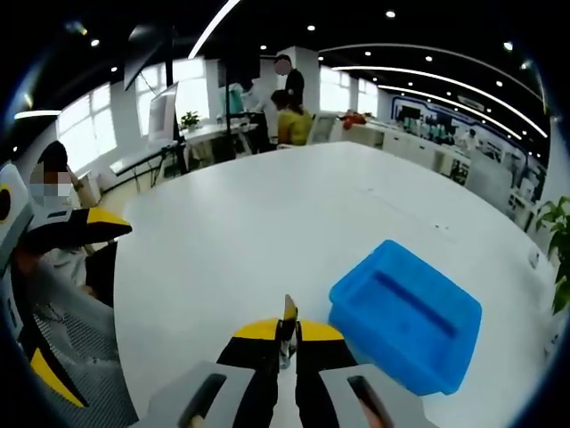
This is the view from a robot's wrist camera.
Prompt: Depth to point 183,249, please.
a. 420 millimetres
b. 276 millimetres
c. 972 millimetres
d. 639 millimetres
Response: b.

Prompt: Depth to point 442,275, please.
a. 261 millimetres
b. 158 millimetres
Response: b.

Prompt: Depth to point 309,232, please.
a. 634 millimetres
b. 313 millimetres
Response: b.

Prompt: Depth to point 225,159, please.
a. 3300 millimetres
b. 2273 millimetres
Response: b.

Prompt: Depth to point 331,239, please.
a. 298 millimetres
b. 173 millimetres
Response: a.

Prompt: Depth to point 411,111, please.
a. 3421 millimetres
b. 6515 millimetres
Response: a.

